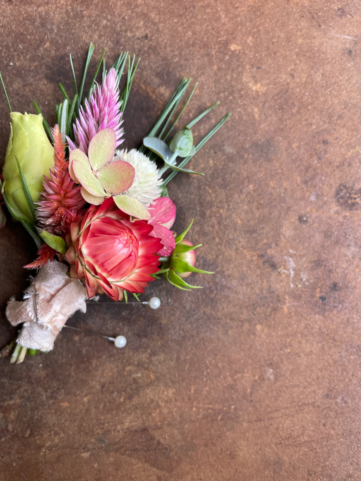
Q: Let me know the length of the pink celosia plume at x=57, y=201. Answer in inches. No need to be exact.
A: 2 in
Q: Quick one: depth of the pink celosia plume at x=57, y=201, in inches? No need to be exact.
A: 7 in
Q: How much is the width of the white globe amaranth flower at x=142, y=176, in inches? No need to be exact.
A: 1 in
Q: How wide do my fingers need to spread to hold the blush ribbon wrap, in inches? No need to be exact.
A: 1 in
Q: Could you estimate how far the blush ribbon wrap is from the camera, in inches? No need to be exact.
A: 8 in
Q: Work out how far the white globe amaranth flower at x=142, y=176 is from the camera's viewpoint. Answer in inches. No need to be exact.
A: 7 in
